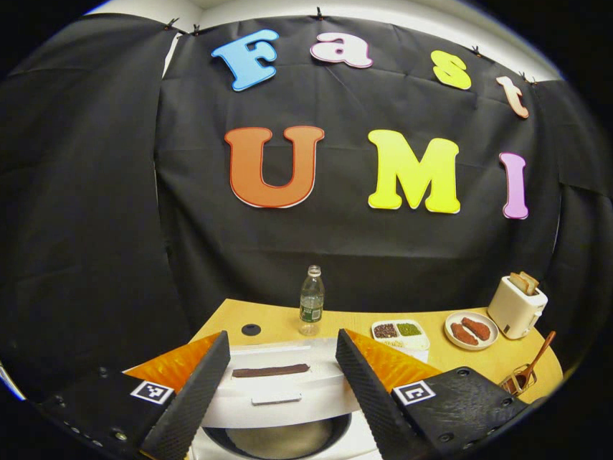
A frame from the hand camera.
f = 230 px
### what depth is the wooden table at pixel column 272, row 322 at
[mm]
591 millimetres

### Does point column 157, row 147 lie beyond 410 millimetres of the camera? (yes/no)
Yes

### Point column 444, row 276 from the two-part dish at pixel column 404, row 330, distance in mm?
311 millimetres

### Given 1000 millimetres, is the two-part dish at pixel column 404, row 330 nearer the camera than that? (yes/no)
Yes

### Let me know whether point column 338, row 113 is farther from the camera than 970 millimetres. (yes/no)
No

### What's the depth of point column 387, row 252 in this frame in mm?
690 millimetres

